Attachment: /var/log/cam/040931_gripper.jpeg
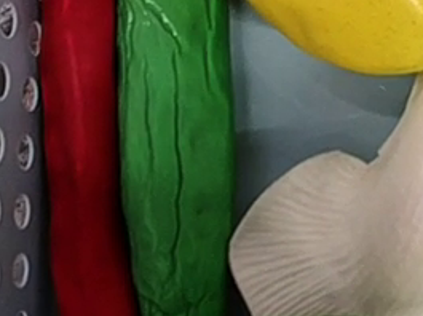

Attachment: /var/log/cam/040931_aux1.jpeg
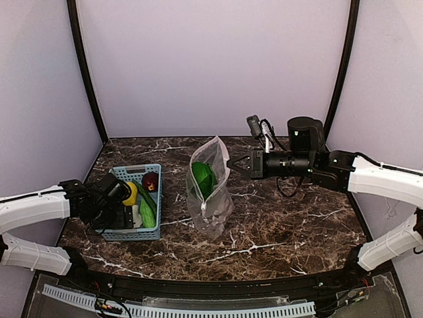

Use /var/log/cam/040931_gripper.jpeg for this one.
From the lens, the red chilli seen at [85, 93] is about 131 millimeters away.
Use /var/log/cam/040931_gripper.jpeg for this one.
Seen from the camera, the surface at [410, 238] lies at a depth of 112 millimeters.
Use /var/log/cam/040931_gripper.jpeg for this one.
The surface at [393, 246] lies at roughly 114 millimeters from the camera.
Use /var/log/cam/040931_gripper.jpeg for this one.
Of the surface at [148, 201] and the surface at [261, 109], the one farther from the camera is the surface at [261, 109].
